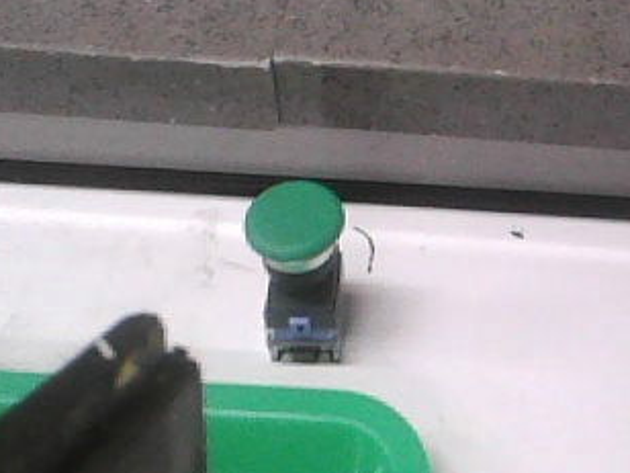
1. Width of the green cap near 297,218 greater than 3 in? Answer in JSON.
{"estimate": false}
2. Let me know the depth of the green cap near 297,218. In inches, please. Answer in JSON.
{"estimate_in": 15.1}
